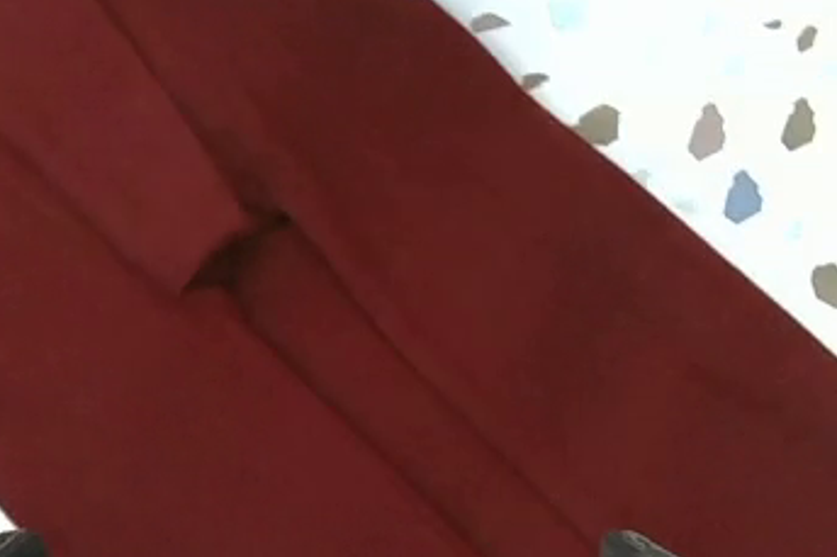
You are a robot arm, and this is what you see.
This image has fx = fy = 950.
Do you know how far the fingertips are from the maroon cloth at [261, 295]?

21.1 cm

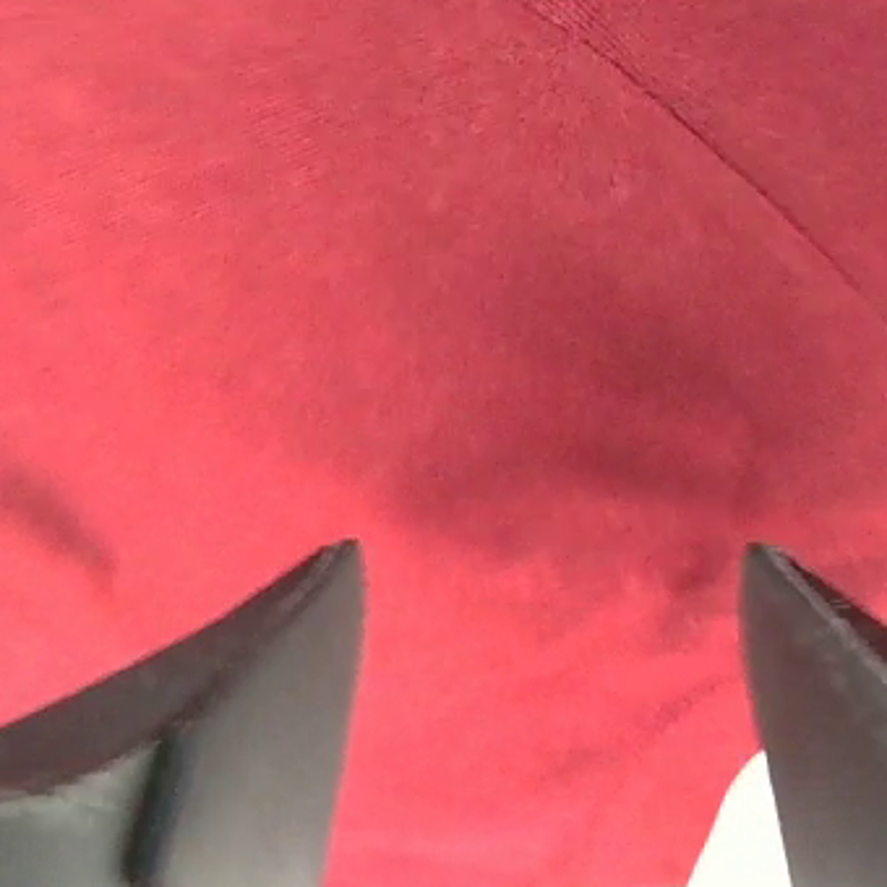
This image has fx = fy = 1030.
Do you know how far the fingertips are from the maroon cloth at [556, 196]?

5.1 cm

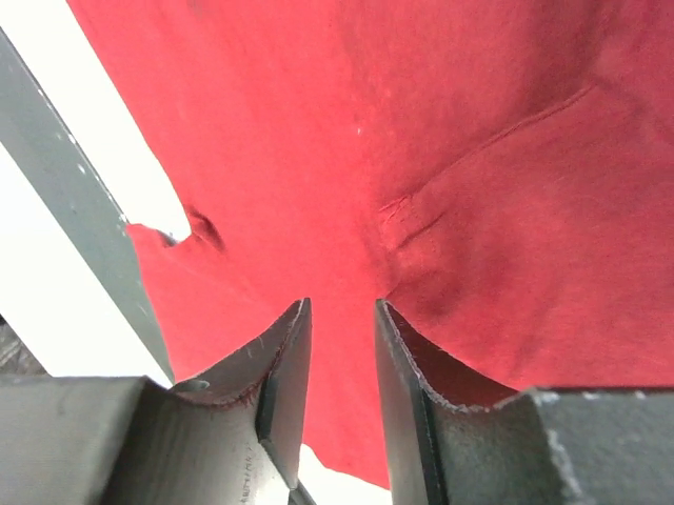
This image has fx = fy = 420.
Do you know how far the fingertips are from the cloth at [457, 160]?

7.4 cm

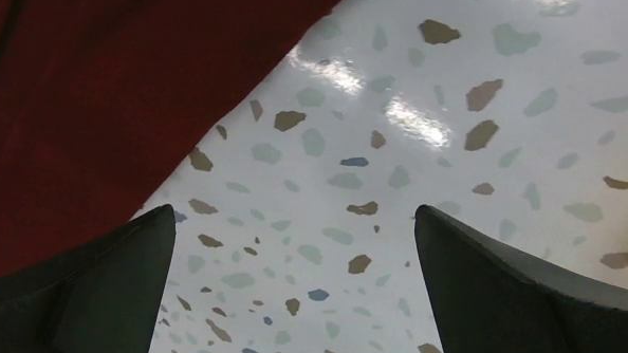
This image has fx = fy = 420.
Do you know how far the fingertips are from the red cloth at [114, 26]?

16.3 cm

